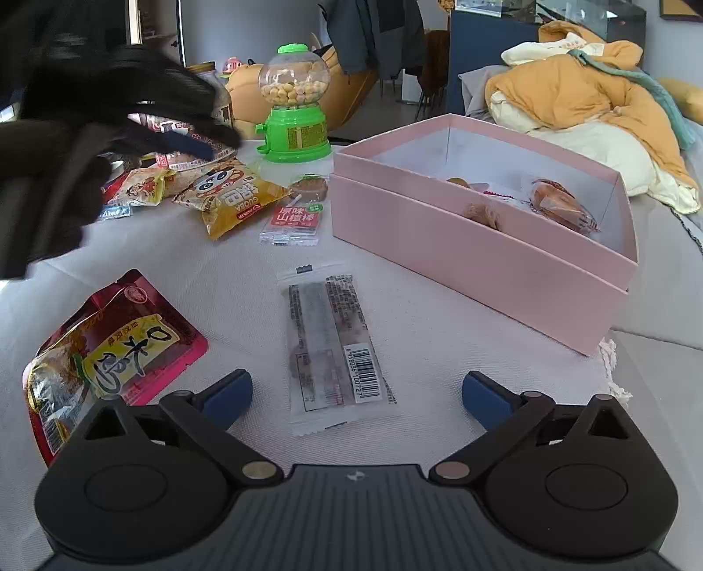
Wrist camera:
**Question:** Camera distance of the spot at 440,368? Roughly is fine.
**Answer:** 16 cm

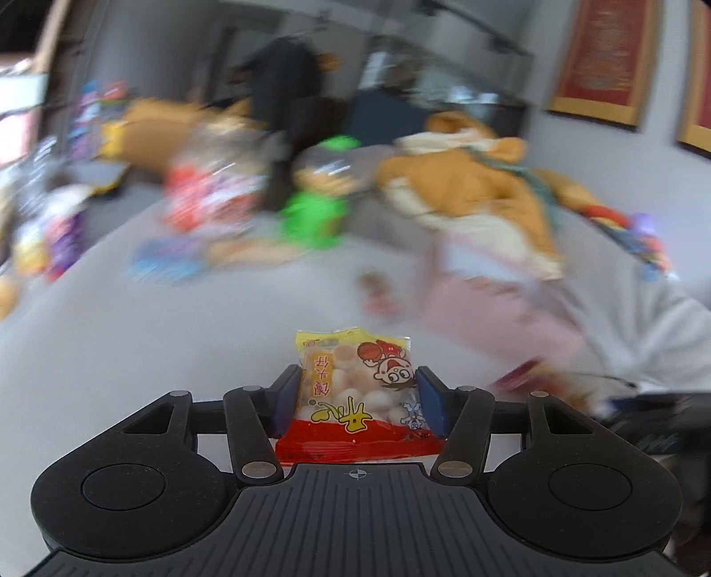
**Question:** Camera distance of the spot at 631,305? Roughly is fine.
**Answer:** 76 cm

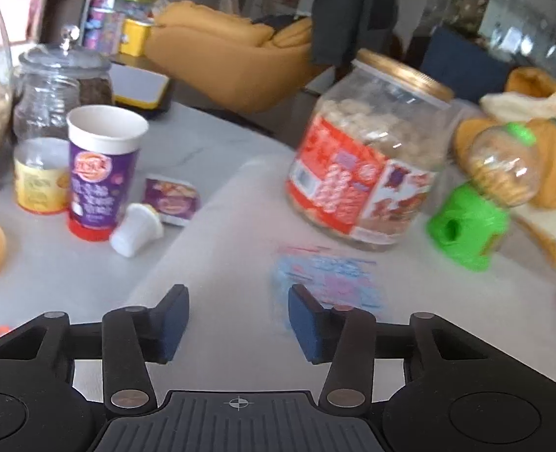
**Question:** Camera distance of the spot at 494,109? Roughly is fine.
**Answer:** 110 cm

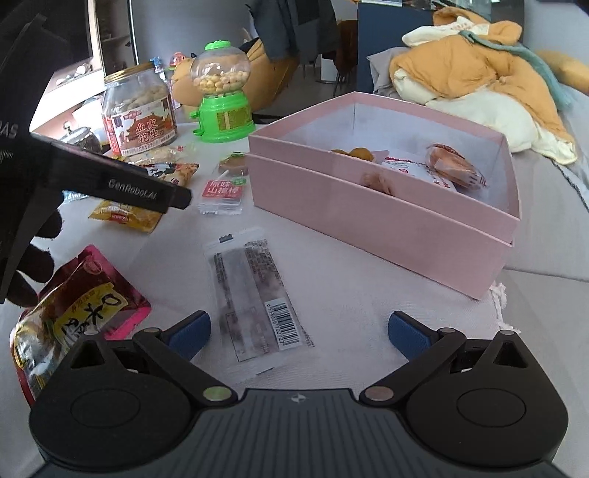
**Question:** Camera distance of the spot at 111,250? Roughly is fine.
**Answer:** 20 cm

